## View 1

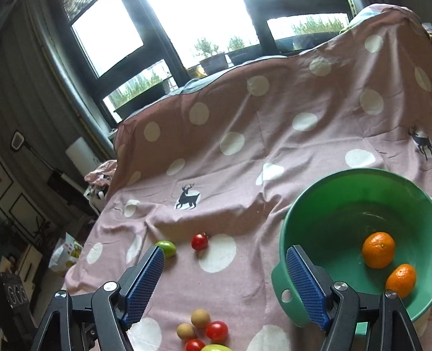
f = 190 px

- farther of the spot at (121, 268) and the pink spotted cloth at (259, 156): The pink spotted cloth at (259, 156)
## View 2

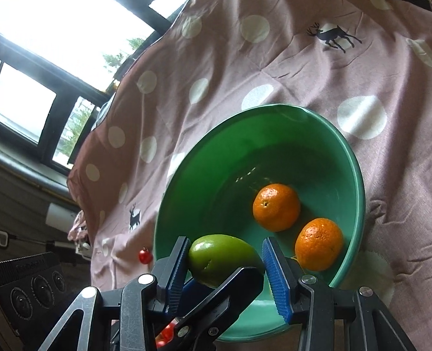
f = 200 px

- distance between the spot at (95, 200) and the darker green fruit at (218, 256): 75cm
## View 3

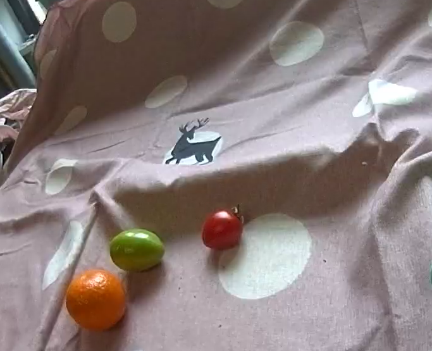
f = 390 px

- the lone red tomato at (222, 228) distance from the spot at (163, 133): 22cm
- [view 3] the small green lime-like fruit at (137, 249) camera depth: 29cm
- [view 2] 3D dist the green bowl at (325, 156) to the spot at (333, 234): 7cm
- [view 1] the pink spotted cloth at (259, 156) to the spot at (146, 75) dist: 113cm
